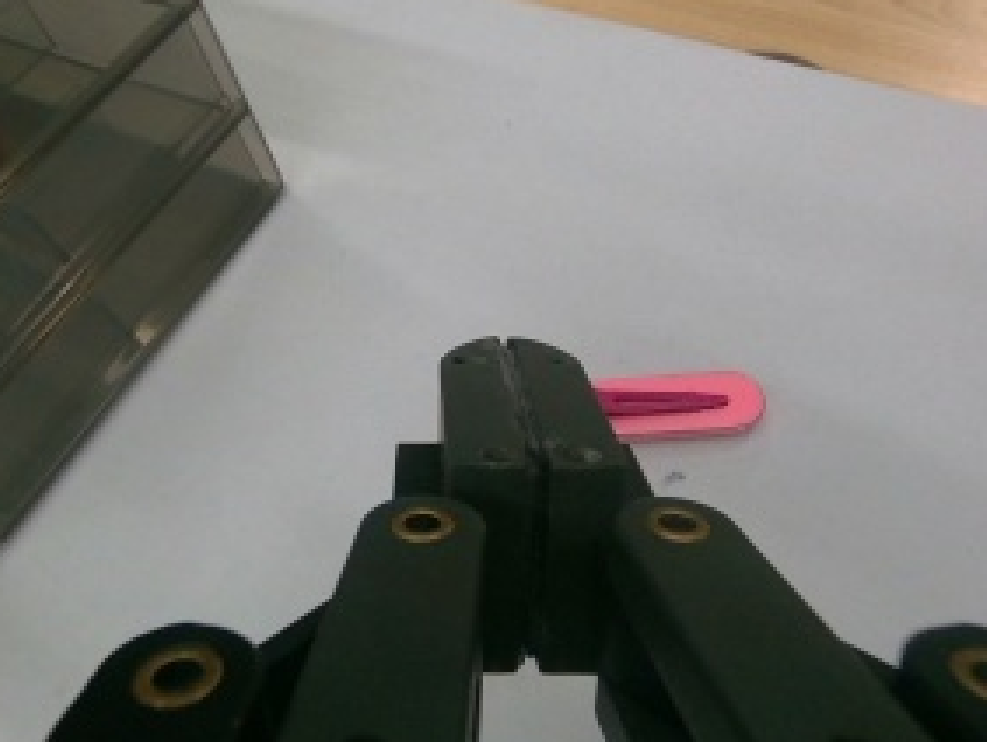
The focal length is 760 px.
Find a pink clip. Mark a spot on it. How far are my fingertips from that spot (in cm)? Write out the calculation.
Where the fingertips would meet: at (502, 422), depth ≈ 11.2 cm
Pink clip: at (684, 404), depth ≈ 18.0 cm
Ahead = object depth - fingertip depth = 18.0 - 11.2 = 6.8 cm
Right of the fingertips ≈ 4.9 cm
Down from the fingertips ≈ 0.1 cm
Distance = √(ahead² + right² + down²) = √(6.8² + 4.9² + 0.1²) = 8.4 cm
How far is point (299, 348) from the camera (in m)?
0.213
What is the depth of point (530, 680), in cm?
16.1
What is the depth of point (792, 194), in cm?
21.2
